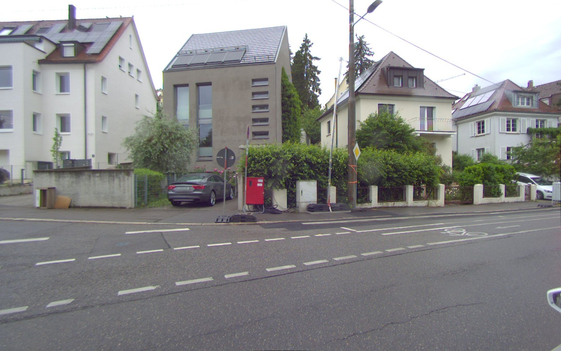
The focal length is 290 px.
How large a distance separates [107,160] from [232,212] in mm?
19976

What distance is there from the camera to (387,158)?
14.1 metres

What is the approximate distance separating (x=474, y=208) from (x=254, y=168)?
10907 millimetres

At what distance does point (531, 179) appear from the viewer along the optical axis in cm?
2243

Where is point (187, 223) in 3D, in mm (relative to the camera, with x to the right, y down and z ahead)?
(-2760, 1273, 8317)

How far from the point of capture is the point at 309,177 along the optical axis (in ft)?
38.5

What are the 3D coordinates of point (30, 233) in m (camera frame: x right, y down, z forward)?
(-5.78, 1.23, 6.59)

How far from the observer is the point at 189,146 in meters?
15.8

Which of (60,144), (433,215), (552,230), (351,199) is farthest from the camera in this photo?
(60,144)

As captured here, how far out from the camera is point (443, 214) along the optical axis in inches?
463

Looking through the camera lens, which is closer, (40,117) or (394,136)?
(394,136)

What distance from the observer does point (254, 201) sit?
1078 centimetres

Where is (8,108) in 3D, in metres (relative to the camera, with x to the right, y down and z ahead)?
(-19.86, -4.79, 20.82)

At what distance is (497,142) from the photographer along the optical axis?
31.3 meters

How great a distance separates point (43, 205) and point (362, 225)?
39.9 ft

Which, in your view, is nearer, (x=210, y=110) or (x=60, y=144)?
(x=210, y=110)

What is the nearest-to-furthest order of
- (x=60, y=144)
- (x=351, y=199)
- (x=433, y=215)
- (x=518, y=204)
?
(x=433, y=215) < (x=351, y=199) < (x=518, y=204) < (x=60, y=144)

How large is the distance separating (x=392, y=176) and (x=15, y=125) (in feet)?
83.7

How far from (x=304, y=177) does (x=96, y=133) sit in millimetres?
18806

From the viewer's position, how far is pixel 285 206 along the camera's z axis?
450 inches

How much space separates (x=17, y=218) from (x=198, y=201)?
6.34 meters

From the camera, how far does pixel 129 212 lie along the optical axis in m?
10.0
